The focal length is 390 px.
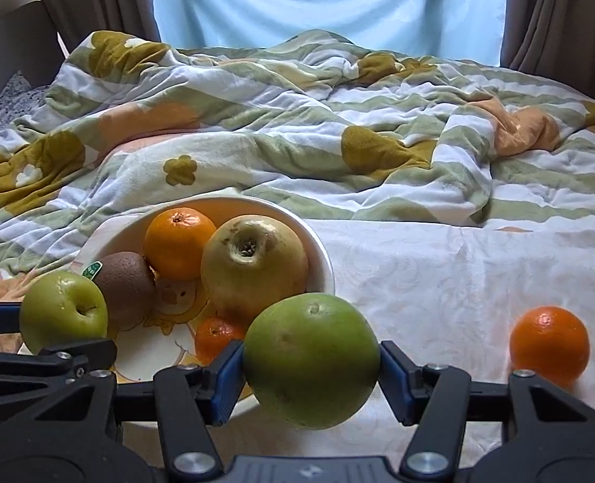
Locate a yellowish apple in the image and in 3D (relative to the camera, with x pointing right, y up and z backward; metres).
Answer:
(253, 262), at (-0.026, -0.012, -0.235)

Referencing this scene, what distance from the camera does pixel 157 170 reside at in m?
0.685

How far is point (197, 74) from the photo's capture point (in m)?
0.801

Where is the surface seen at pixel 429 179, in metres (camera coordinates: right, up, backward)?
(0.195, 0.093, -0.562)

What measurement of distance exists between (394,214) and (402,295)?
0.252 meters

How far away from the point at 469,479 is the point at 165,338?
0.246m

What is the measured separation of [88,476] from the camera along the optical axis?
0.155ft

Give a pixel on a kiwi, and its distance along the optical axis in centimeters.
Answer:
(125, 280), 25.2 centimeters

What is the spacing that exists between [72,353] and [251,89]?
0.787 metres

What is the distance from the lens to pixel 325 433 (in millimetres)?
213

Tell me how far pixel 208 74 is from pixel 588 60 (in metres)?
1.214

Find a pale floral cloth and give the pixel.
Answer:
(463, 273)

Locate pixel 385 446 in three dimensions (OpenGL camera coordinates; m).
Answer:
(0.050, -0.117, -0.202)

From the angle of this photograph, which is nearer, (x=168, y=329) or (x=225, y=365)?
(x=225, y=365)

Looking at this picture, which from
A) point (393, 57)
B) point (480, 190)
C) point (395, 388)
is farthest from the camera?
point (393, 57)

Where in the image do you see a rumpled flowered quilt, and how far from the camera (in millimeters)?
(304,140), 702 millimeters

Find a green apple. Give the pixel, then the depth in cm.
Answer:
(63,310), 17.9 cm

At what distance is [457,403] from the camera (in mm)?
75

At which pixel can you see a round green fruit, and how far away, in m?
(312, 358), 0.111 m

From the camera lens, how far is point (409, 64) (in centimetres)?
102.1

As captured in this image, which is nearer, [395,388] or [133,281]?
[395,388]

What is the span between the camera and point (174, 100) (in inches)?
31.24

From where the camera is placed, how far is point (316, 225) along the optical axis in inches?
13.80
